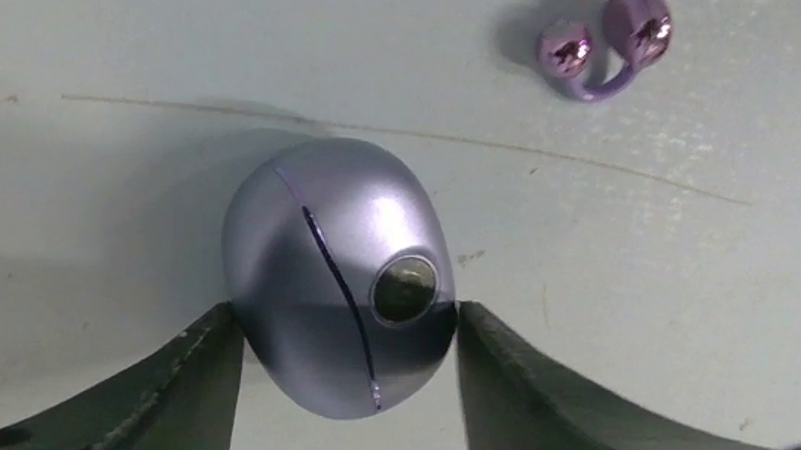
What is the fingertip distance to the lilac earbud at (636, 12)? [m] Round it. -> 0.09 metres
